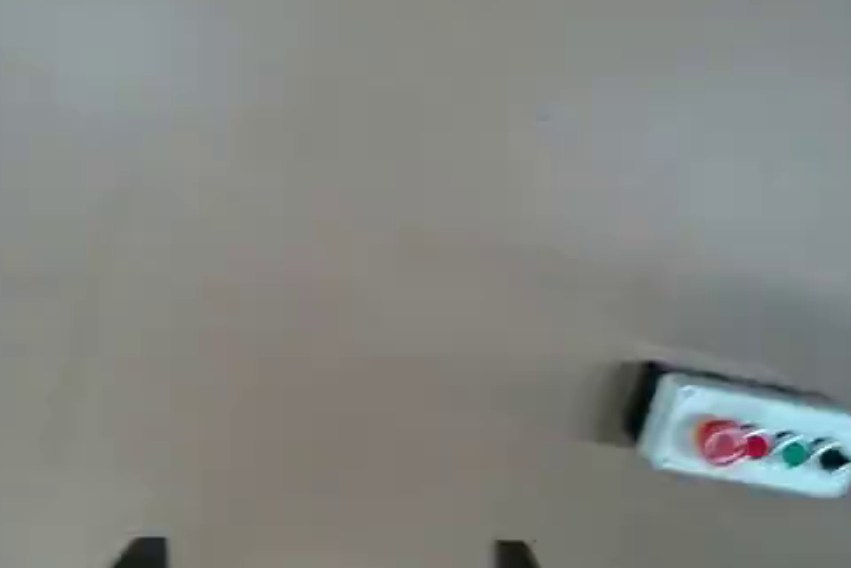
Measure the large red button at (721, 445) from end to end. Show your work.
Actual size ≈ 3.5 cm
Edges: (721, 419), (721, 465)
Apparent size = 465 - 419 = 46 px
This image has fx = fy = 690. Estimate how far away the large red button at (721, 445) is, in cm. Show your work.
Depth = focal length × actual size / apparent size = 690 × 3.5 / 46 = 52.5 cm
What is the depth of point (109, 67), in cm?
49.9
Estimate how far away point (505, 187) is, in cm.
53.8
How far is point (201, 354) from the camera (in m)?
0.563
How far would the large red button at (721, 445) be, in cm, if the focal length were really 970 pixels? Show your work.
Depth = focal length × actual size / apparent size = 970 × 3.5 / 46 = 73.8 cm
